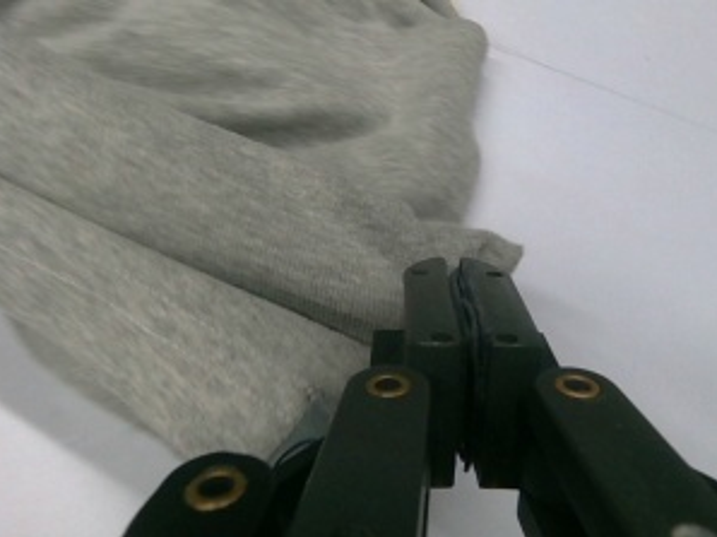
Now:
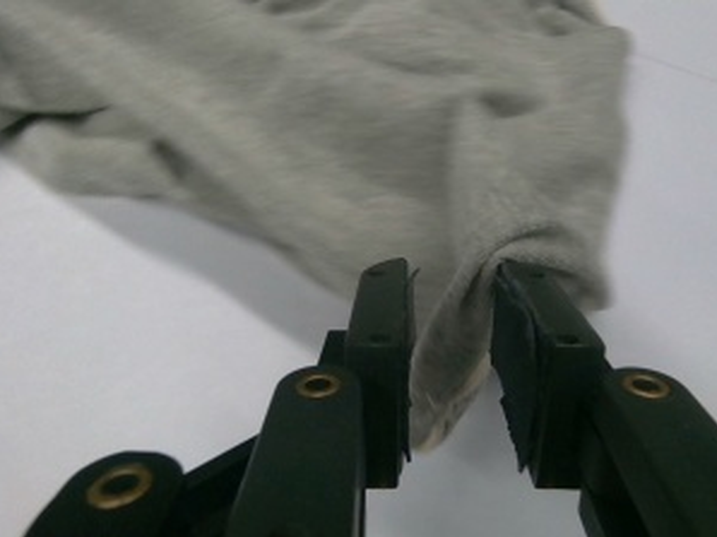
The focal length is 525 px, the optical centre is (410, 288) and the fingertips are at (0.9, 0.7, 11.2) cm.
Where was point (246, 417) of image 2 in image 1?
out of view
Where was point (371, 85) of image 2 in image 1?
[150, 112]
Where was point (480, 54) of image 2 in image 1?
[291, 59]
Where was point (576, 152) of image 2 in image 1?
[409, 193]
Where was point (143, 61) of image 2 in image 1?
out of view
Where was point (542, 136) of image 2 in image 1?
[368, 170]
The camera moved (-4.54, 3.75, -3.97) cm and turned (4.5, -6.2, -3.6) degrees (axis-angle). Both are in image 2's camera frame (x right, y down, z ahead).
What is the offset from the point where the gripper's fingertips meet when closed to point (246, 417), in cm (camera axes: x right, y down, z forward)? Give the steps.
Match in image 1: out of view, so can't triangulate
Depth by eye ≈ 16.8 cm
Right of the camera = (x − centre x) × depth ÷ focal length = (246 − 410) × 16.8 ÷ 525 = -5.2 cm
Down from the camera = (y − centre y) × depth ÷ focal length = (417 − 288) × 16.8 ÷ 525 = 4.1 cm
From the fingertips = (right, down, depth) − fingertips = (-5.2, 4.1, 16.8) − (0.9, 0.7, 11.2) = (-6.1, 3.4, 5.6) cm
Is that point where the fingertips would close? no
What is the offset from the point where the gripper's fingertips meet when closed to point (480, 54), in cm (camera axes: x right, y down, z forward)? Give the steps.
Match in image 1: (291, 59)
Lens distortion: small
With the camera's turn undone = (291, 59) rotated by (-4.5, 6.2, 3.6) degrees = (365, 105)
Shift in x = 365 − 480 = -115 px
Pixels from centre = 365 − 410 = -45 px
Depth = (focal length × move right − pixels from centre × move ahead) ÷ shift = (525 × (-4.54) − (-45) × (-3.97)) ÷ (-115) = (-2383.5 − 178.65) ÷ (-115) = -2562.15 ÷ (-115) = 22.3 cm
Right of the camera = (x − centre x) × depth ÷ focal length = (480 − 410) × 22.3 ÷ 525 = 3.0 cm
Down from the camera = (y − centre y) × depth ÷ focal length = (54 − 288) × 22.3 ÷ 525 = -9.9 cm
From the fingertips = (right, down, depth) − fingertips = (3.0, -9.9, 22.3) − (0.9, 0.7, 11.2) = (2.1, -10.6, 11.1) cm
Is that point where the fingertips would close? no
